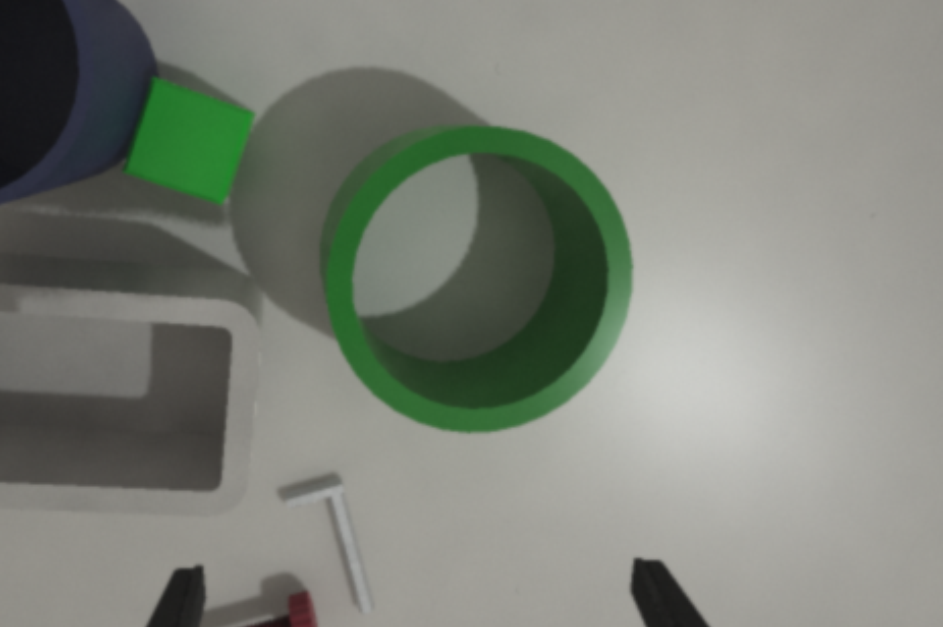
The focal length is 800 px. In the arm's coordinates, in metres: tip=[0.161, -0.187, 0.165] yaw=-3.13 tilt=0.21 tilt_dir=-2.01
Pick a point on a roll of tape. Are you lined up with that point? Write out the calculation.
Roll of tape: pixel (550, 334)
Spot straight below the gripper: (355, 361)
Error right in the picture ≈ 0.063 m
Error up in the picture ≈ 0.013 m
Picture right, in the arm's axes = (cos(yaw), sin(yaw)) = (cos(-3.13), sin(-3.13)) = (-1.000, -0.012)
Picture up, in the arm's axes = (-sin(yaw), cos(yaw)) = (0.012, -1.000)
Move = error right · picture right + error up · picture up = 0.063 · (-1.000, -0.012) + 0.013 · (0.012, -1.000) = (-0.063, -0.014) m
Target = tip + move = (0.161, -0.187) + (-0.063, -0.014) = (0.098, -0.201) m
Distance to move = √((-0.063)² + (-0.014)²) = 0.065 m
Lined up (within 0.02 m)? 0.065 ≥ 0.02, so no
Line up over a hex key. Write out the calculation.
Hex key: pixel (345, 534)
Spot straight below the gripper: (355, 361)
Error right in the picture ≈ -0.005 m
Error up in the picture ≈ -0.062 m
Picture right, in the arm's axes = (cos(yaw), sin(yaw)) = (cos(-3.13), sin(-3.13)) = (-1.000, -0.012)
Picture up, in the arm's axes = (-sin(yaw), cos(yaw)) = (0.012, -1.000)
Move = error right · picture right + error up · picture up = -0.005 · (-1.000, -0.012) + (-0.062) · (0.012, -1.000) = (0.004, 0.062) m
Target = tip + move = (0.161, -0.187) + (0.004, 0.062) = (0.165, -0.125) m
Distance to move = √(0.004² + 0.062²) = 0.062 m
Lined up before the move (within 0.02 m)? 0.062 ≥ 0.02, so no
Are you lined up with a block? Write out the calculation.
Block: pixel (188, 141)
Spot straight below the gripper: (355, 361)
Error right in the picture ≈ -0.050 m
Error up in the picture ≈ 0.079 m
Picture right, in the arm's axes = (cos(yaw), sin(yaw)) = (cos(-3.13), sin(-3.13)) = (-1.000, -0.012)
Picture up, in the arm's axes = (-sin(yaw), cos(yaw)) = (0.012, -1.000)
Move = error right · picture right + error up · picture up = -0.050 · (-1.000, -0.012) + 0.079 · (0.012, -1.000) = (0.051, -0.078) m
Target = tip + move = (0.161, -0.187) + (0.051, -0.078) = (0.212, -0.265) m
Distance to move = √(0.051² + (-0.078)²) = 0.093 m
Lined up (within 0.02 m)? 0.093 ≥ 0.02, so no
